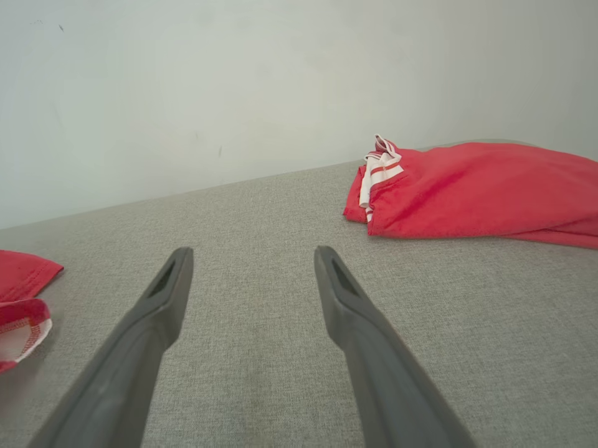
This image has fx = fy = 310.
Tell me the distance between the camera and the spot at pixel (x=79, y=206).

Roughly 56.1cm.

If you measured straight from the spot at pixel (x=116, y=61) to the spot at pixel (x=509, y=297) with a ruler, what would you get?

My estimate is 55.2cm.

Distance of the spot at pixel (x=116, y=61) from the lens?

Roughly 43.0cm.

